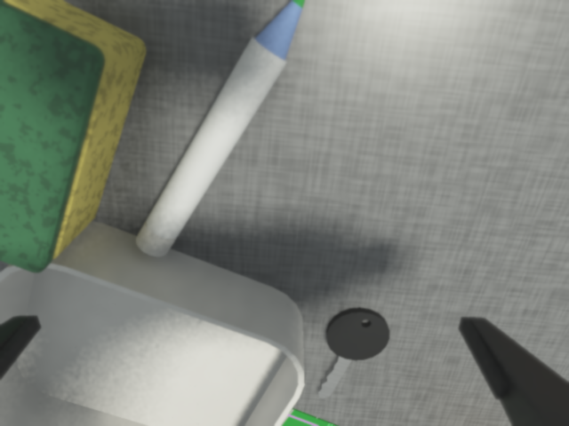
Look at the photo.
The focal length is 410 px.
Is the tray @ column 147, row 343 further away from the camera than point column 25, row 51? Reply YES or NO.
YES
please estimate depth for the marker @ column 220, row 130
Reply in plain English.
The camera is 121 mm from the marker @ column 220, row 130.
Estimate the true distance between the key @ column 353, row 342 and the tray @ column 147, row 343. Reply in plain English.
Looks like 86 mm.
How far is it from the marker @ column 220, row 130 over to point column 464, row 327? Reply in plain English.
roughly 85 mm
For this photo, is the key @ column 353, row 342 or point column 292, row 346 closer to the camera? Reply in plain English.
Pretty sure it's point column 292, row 346.
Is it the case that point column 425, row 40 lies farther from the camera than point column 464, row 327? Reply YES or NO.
YES
